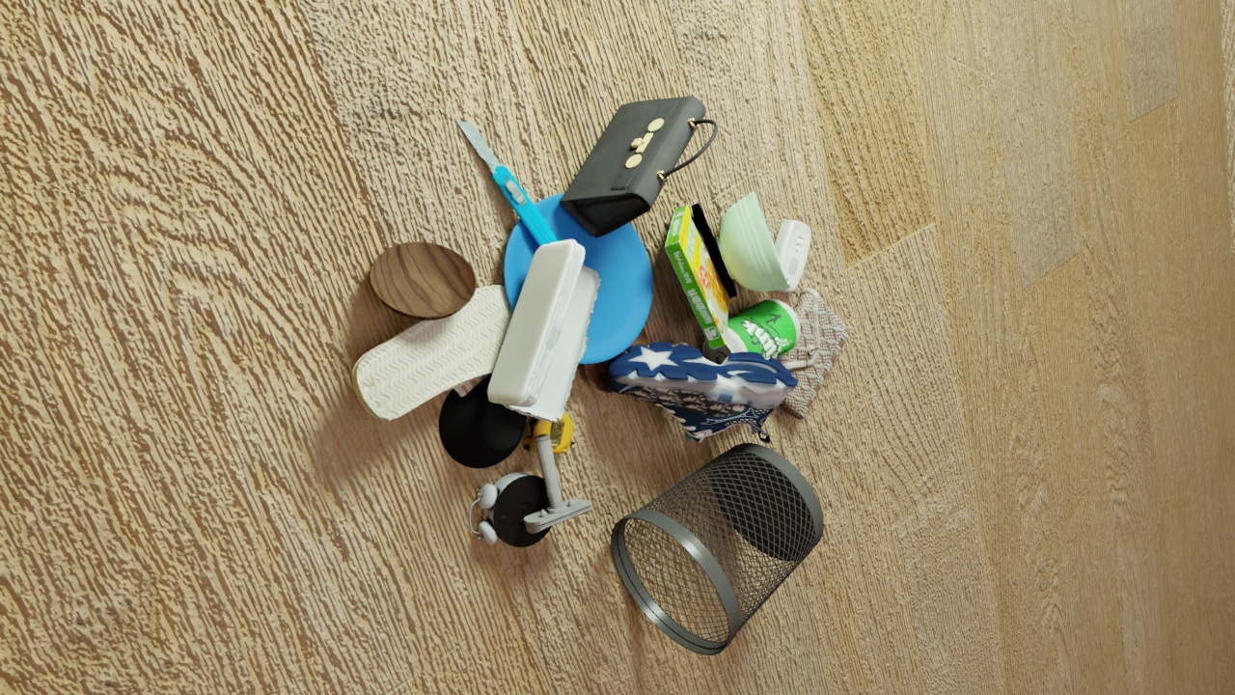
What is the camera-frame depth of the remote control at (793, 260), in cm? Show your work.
Edges: (800, 221), (784, 289)
True size across the line of sight ≈ 11.0 cm
Size in the image = √((800 − 784)² + (289 − 221)²) = 70 px
Focal length ≈ 890 px
Distance from the camera = focal length × true size ÷ size in the image = 890 × 11.0 ÷ 70 = 139.9 cm
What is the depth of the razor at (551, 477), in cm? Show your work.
Edges: (543, 433), (543, 531)
True size across the line of sight ≈ 12.5 cm
Size in the image = 531 − 433 = 98 px
Distance from the camera = focal length × true size ÷ size in the image = 890 × 12.5 ÷ 98 = 113.5 cm
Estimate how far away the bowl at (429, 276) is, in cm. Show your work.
Edges: (369, 280), (476, 280)
True size across the line of sight ≈ 12.3 cm
Size in the image = 476 − 369 = 107 px
Distance from the camera = focal length × true size ÷ size in the image = 890 × 12.3 ÷ 107 = 102.3 cm
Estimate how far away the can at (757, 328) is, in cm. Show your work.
Edges: (721, 332), (800, 332)
True size across the line of sight ≈ 11.9 cm
Size in the image = 800 − 721 = 79 px
Distance from the camera = focal length × true size ÷ size in the image = 890 × 11.9 ÷ 79 = 134.1 cm
